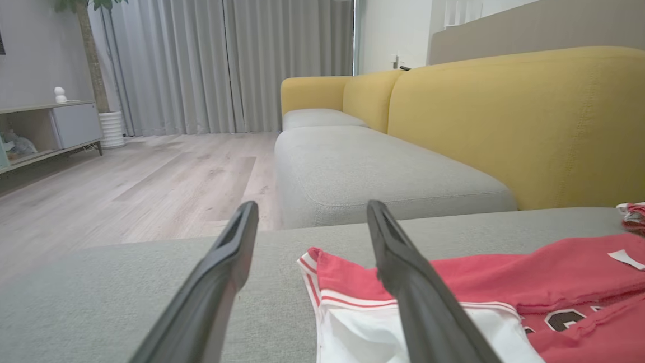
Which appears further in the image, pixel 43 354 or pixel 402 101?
pixel 402 101

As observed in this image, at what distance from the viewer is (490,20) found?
1.214 meters

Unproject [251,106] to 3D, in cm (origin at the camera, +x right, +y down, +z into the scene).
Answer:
(-90.2, -94.5, 343.1)

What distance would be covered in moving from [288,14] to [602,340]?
368.4 cm

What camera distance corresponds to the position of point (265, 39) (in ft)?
10.577

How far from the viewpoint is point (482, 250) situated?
342 millimetres

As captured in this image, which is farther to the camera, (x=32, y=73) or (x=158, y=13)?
(x=158, y=13)

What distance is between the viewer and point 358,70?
326.2cm

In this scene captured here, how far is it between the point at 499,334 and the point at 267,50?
3587 millimetres

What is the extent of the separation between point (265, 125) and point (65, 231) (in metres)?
2.625

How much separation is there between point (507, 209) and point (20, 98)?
3.080 metres

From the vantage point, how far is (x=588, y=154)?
0.600 meters

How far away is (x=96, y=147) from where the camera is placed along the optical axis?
8.482 feet

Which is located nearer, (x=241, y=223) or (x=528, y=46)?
(x=241, y=223)

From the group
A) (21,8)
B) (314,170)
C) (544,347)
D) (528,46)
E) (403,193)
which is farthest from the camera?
(21,8)

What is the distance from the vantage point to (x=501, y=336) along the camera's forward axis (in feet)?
0.636

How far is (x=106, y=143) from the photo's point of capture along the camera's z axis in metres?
2.591

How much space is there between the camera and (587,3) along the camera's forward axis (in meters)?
0.813

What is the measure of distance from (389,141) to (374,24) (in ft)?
6.789

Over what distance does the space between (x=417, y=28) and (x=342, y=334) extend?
2057mm

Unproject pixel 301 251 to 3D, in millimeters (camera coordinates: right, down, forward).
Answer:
(-27, 90, 350)

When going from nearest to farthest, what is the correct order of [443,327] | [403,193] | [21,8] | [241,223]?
[443,327]
[241,223]
[403,193]
[21,8]

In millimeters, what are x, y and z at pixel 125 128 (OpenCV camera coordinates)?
(-2459, -672, 3274)
